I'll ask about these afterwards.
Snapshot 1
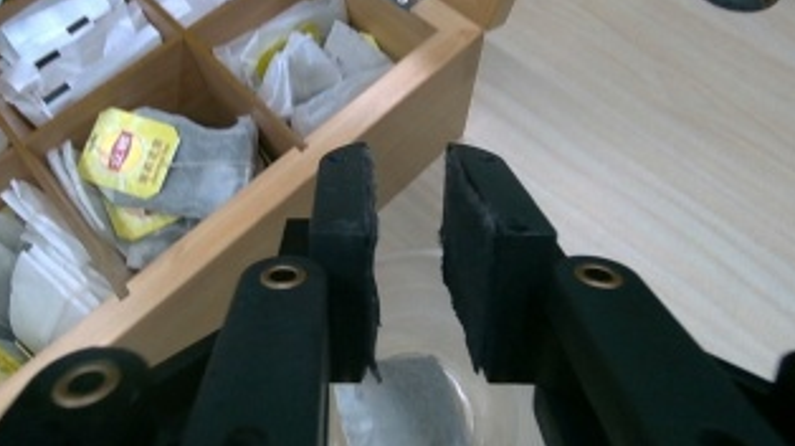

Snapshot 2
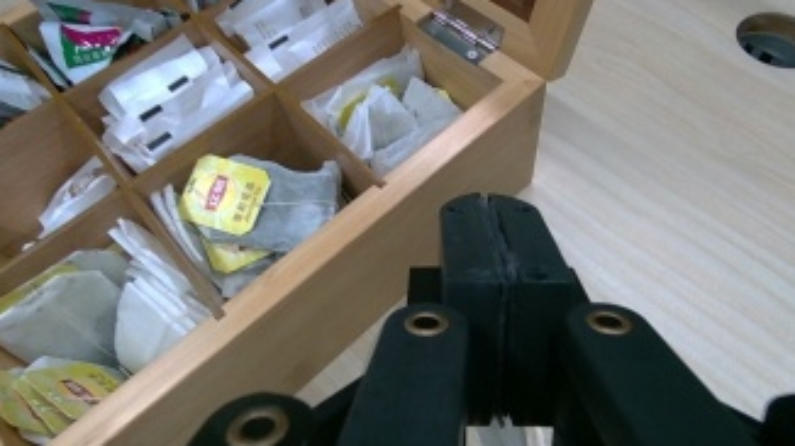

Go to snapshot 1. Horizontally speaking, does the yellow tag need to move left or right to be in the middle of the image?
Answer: right
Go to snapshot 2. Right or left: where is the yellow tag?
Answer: left
